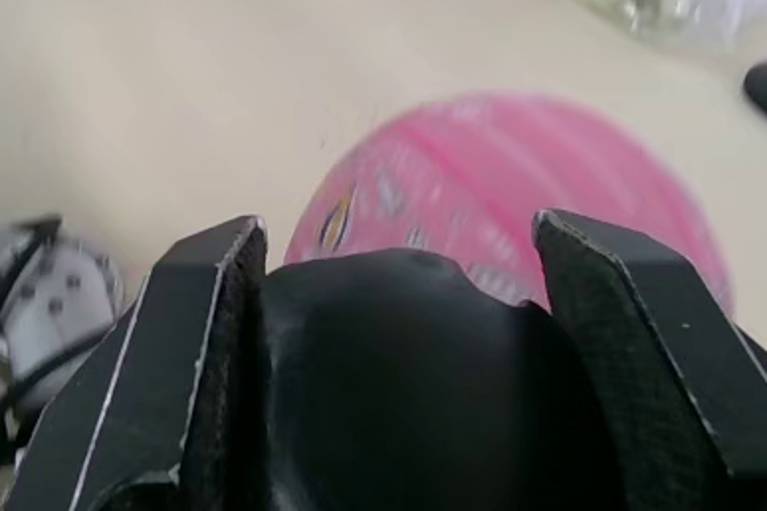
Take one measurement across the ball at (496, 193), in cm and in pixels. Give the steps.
Actual size ≈ 14.3 cm
Edges: (331, 169), (709, 226)
Apparent size = √((709 - 331)² + (226 - 169)²) = 382 px
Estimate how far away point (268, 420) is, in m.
0.071
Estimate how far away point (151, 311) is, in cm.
7.2
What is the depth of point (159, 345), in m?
0.067
